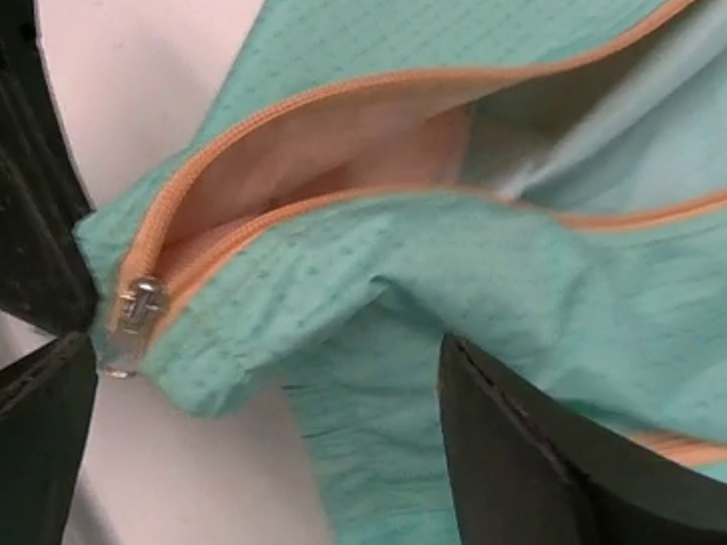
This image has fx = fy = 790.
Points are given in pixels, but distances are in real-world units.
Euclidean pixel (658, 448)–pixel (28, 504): 7.6in
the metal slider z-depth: 7.4in
